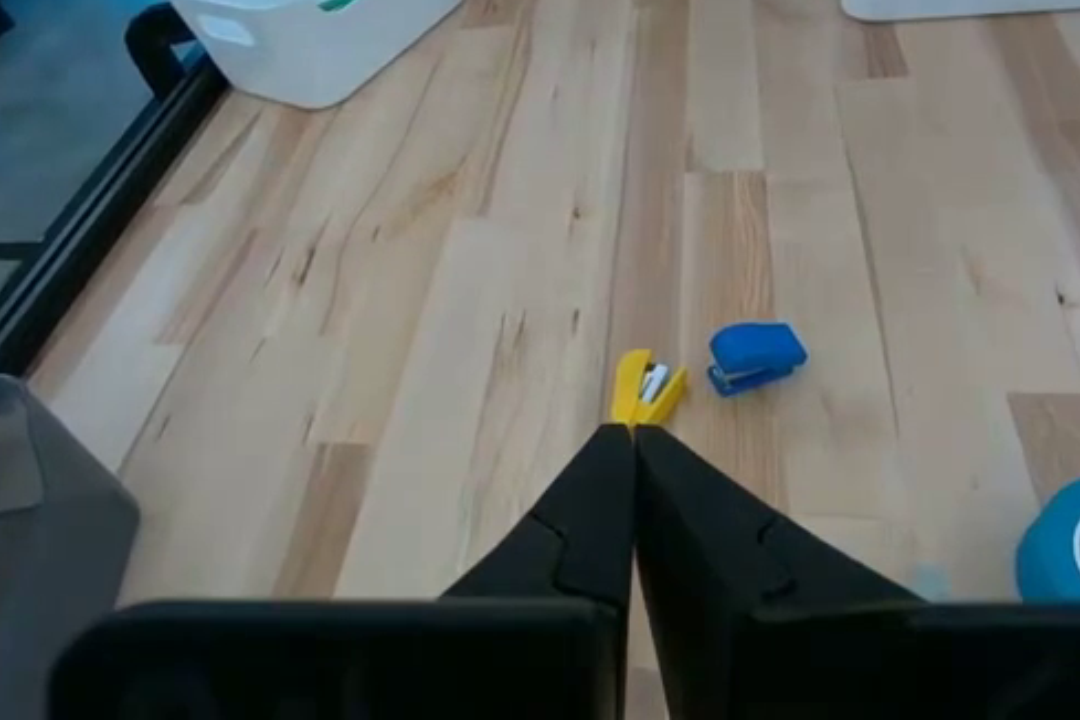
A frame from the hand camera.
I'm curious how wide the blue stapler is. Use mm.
Looks like 26 mm.
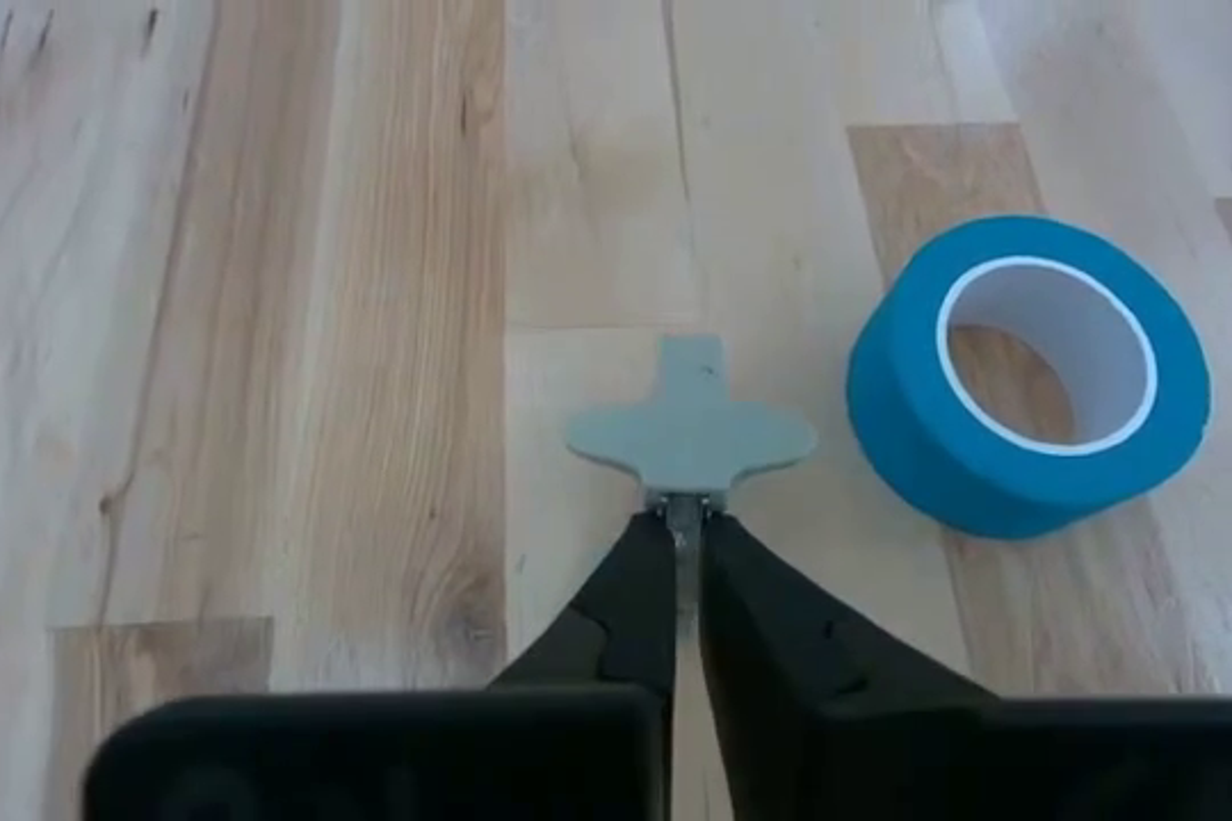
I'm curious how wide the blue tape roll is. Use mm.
Looks like 66 mm.
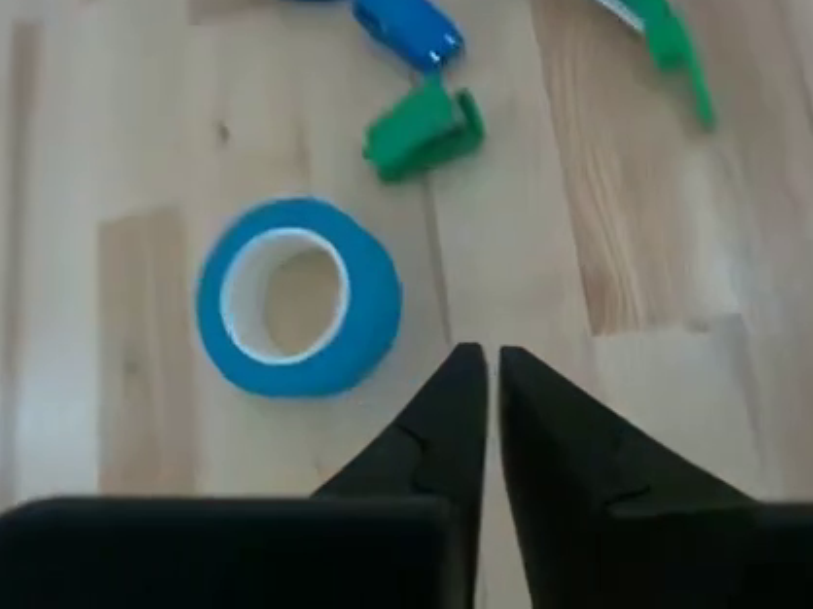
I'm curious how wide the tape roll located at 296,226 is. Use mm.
Looks like 65 mm.
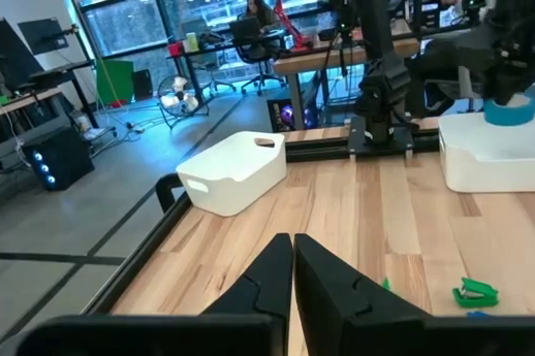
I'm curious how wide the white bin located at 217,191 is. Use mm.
Looks like 206 mm.
